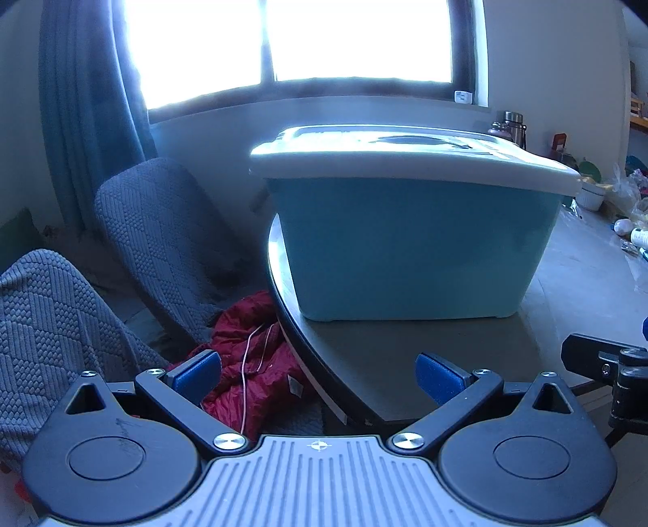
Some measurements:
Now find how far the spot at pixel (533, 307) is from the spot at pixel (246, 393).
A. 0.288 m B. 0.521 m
B. 0.521 m
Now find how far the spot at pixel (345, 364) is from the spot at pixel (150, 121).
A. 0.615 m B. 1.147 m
B. 1.147 m
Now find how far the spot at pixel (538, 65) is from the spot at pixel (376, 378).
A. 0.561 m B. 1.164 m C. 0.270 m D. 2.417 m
B. 1.164 m
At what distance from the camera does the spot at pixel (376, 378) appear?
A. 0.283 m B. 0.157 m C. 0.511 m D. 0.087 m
A. 0.283 m
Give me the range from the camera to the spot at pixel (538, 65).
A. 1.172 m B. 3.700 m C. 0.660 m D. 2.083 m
C. 0.660 m
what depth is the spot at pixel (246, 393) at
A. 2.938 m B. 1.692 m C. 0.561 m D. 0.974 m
C. 0.561 m
